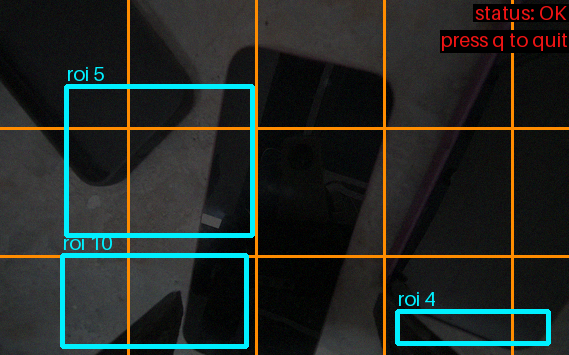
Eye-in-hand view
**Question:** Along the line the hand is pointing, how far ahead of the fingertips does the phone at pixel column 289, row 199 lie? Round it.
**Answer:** The phone at pixel column 289, row 199 is 2 centimeters ahead.

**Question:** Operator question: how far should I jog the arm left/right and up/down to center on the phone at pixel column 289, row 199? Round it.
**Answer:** Slide 1 centimeter right and 4 centimeters up.

